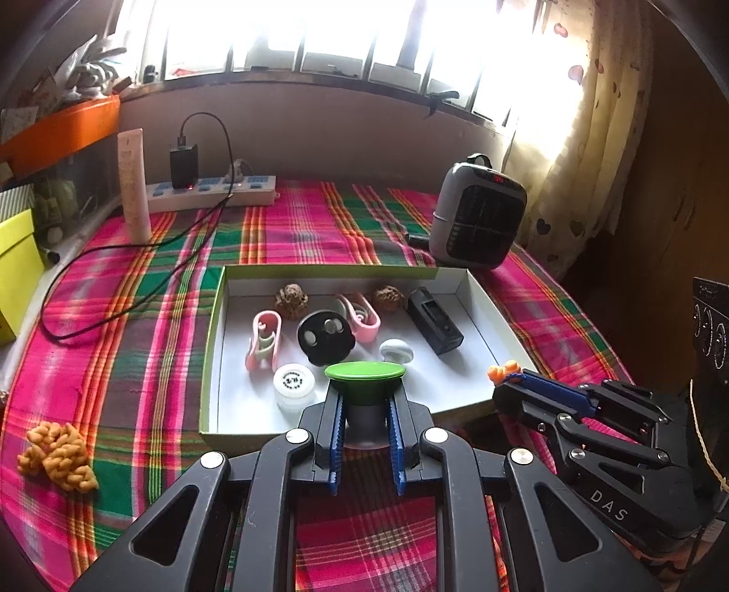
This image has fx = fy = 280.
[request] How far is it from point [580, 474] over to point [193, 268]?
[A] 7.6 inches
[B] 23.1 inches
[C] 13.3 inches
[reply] C
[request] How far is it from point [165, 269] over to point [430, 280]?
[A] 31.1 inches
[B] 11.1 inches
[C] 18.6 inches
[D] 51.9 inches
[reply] B
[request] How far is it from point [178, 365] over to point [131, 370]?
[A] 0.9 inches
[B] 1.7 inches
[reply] B
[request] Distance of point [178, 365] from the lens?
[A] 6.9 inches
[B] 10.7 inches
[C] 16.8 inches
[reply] A
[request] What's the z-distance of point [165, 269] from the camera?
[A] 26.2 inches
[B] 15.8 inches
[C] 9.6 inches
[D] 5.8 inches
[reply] C
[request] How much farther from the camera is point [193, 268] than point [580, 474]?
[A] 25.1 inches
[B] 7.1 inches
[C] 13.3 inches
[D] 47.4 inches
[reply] B
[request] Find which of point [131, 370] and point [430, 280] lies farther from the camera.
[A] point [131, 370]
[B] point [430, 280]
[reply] B
